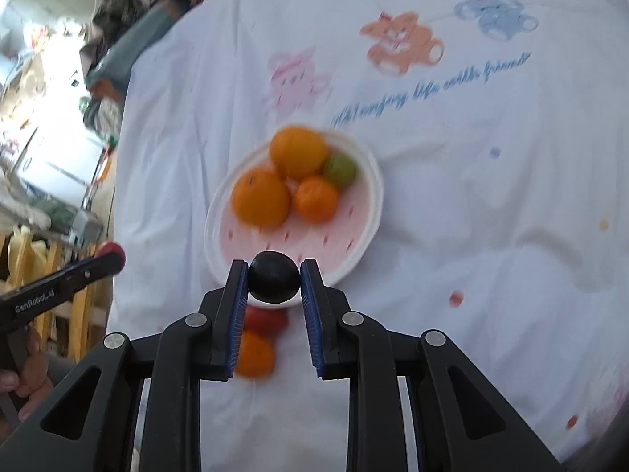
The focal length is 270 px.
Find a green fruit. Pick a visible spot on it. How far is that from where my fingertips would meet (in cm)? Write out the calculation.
Where the fingertips would meet: pixel (276, 274), depth ≈ 12.9 cm
Green fruit: pixel (341, 168), depth ≈ 24.9 cm
Ahead = object depth − fingertip depth = 24.9 − 12.9 = 12.0 cm
Right of the fingertips ≈ 6.1 cm
Down from the fingertips ≈ -6.4 cm
Total distance = √(ahead² + right² + down²) = √(12.0² + 6.1² + (-6.4)²) = 14.9 cm
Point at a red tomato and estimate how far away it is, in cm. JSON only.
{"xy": [263, 321], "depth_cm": 22.1}
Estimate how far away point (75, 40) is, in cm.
200.8
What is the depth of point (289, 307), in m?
0.23
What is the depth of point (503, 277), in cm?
14.2
